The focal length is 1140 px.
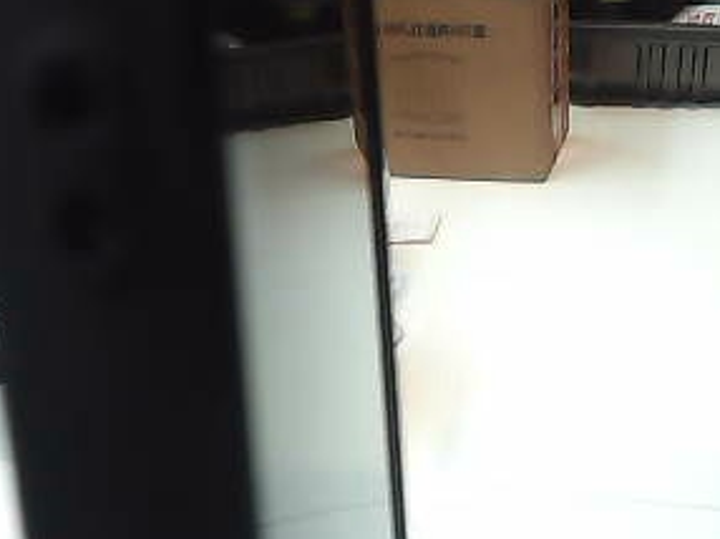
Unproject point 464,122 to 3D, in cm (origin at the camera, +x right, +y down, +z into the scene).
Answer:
(12.1, -17.0, 132.7)

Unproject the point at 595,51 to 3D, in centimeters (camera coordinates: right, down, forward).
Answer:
(31.3, -28.9, 152.2)

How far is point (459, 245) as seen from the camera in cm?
117.4

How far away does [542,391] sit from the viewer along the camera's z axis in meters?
0.906

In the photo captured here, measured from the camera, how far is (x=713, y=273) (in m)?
1.068

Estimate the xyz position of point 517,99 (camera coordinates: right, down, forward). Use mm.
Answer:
(178, -192, 1298)

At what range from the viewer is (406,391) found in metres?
0.925

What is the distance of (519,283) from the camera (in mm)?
1083

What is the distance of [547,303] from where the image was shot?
40.96 inches

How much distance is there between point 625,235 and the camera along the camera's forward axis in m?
1.163

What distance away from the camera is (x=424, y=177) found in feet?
4.486

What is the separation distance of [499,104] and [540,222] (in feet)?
0.561

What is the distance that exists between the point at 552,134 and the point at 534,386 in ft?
1.656

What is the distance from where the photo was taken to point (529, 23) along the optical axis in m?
1.259
